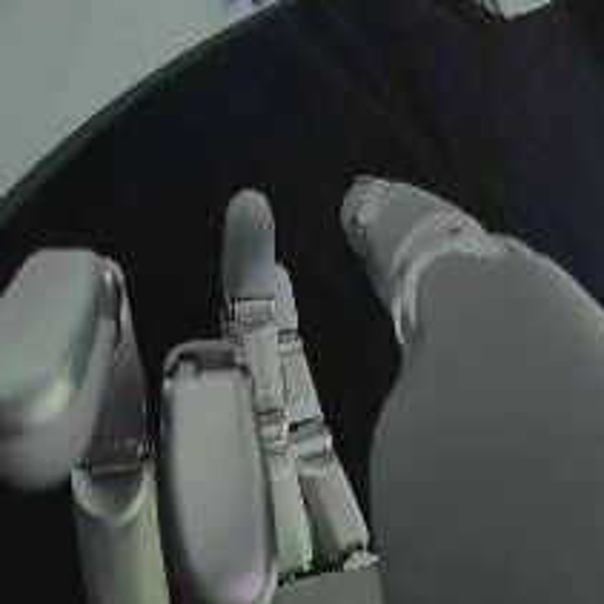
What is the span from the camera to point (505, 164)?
38.62 inches

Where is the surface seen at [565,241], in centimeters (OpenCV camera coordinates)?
(84.2, -17.4, 105.6)

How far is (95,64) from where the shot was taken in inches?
7.52

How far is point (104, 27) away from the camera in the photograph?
17.7 centimetres

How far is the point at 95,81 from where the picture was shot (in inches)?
7.92

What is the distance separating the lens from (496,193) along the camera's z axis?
928 millimetres

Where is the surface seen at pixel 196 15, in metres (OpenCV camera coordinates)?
(-0.077, -0.156, 0.239)

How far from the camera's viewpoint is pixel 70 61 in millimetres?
172

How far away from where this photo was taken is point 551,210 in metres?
1.051

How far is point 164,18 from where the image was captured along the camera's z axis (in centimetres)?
21.5

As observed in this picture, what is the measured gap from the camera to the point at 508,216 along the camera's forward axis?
3.046ft
